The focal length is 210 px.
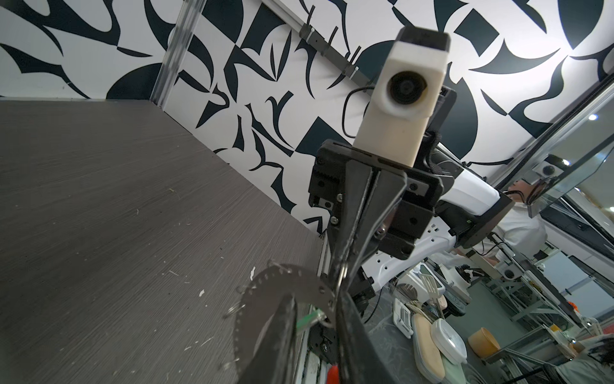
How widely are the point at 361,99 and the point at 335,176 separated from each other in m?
0.547

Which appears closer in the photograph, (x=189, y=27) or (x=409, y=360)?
(x=409, y=360)

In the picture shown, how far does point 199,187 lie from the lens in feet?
1.812

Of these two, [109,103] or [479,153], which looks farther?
[479,153]

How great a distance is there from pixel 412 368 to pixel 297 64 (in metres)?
0.847

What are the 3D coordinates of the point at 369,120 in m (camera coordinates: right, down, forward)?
(0.040, -0.043, 0.157)

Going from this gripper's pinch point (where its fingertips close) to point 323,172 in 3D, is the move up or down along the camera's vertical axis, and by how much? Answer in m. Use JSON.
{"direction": "up", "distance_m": 0.060}

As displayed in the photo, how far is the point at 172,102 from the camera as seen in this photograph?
753mm

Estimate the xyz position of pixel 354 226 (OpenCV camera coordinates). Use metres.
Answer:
(0.023, 0.023, 0.126)

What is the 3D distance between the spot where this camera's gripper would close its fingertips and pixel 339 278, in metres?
0.021

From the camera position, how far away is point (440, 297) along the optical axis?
0.821m

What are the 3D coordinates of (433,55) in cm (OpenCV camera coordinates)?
(6.2, -6.2, 11.1)

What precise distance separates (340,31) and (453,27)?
0.296 m

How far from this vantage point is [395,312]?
671mm

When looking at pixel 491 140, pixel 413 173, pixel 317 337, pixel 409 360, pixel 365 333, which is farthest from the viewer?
pixel 491 140

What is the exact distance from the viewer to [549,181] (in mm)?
476

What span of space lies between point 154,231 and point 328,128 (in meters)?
0.519

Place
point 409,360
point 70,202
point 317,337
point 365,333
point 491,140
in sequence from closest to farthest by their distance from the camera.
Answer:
1. point 365,333
2. point 70,202
3. point 317,337
4. point 409,360
5. point 491,140

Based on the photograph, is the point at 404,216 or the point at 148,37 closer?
the point at 404,216

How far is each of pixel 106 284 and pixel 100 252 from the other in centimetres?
5.3

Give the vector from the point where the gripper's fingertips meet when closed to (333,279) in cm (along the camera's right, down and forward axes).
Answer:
(1.0, -0.5, 1.7)

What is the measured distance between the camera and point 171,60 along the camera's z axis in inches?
27.03

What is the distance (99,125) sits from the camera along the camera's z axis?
0.495 metres

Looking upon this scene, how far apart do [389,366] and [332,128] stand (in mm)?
613

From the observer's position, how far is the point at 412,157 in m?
0.165

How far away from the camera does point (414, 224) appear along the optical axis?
17.2 centimetres

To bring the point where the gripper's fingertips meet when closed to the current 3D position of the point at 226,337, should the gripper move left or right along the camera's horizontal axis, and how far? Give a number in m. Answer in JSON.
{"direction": "left", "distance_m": 0.143}
